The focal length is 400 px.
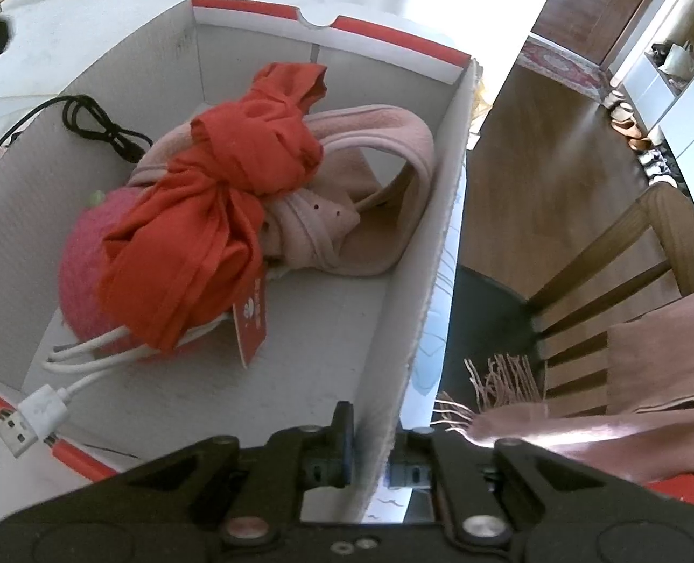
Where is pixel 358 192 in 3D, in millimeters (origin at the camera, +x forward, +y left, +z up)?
(242, -7, 55)

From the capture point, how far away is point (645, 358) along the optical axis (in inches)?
14.73

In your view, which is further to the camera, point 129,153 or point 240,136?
point 129,153

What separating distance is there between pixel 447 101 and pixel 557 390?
0.523m

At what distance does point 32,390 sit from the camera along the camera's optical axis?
0.609 feet

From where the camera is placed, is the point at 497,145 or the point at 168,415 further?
the point at 497,145

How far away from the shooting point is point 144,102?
0.242 metres

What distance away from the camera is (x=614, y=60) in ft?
6.910

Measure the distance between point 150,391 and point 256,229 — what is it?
5.09 inches

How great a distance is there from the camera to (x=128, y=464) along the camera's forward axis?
0.178m

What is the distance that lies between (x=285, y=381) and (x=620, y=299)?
50.3 cm

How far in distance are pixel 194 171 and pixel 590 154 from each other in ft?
6.910

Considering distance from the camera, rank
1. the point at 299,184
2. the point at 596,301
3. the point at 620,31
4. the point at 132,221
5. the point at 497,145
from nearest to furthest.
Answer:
the point at 132,221 < the point at 299,184 < the point at 596,301 < the point at 497,145 < the point at 620,31

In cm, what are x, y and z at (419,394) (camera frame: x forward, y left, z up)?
(22.9, -4.3, -6.7)

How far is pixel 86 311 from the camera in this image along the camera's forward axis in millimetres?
149

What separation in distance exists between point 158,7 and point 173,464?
0.602m

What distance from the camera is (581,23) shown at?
2035mm

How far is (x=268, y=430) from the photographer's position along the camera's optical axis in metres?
0.204

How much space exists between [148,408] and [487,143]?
1.653 meters

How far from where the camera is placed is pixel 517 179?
146.7 cm

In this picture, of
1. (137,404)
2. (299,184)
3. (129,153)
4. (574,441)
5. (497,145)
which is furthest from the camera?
(497,145)

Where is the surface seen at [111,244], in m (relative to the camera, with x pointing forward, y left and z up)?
(0.110, 0.073, 0.013)

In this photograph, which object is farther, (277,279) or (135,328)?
(277,279)
